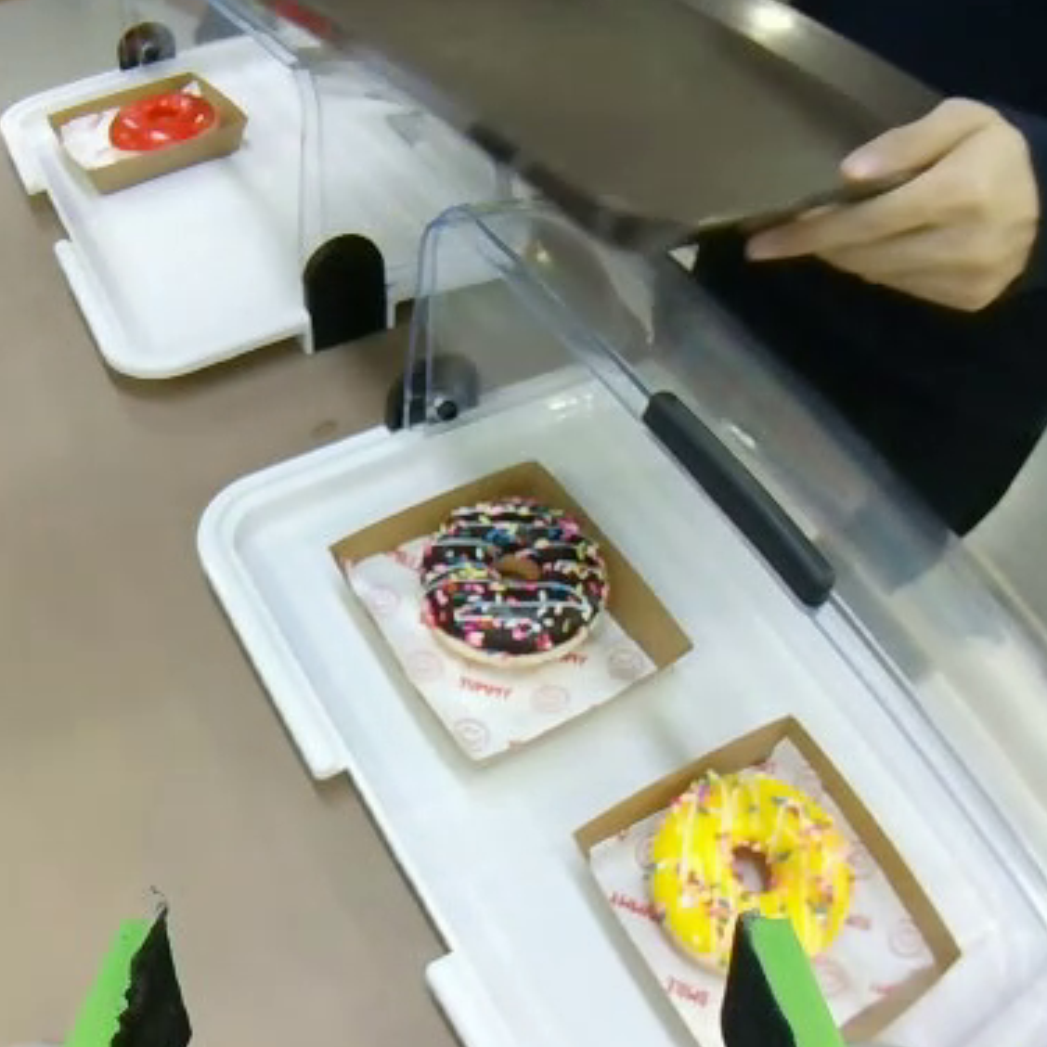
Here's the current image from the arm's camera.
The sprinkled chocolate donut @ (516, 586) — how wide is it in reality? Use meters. 0.09
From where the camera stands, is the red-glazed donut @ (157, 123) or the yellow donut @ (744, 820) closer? yellow donut
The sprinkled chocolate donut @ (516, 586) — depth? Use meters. 0.49
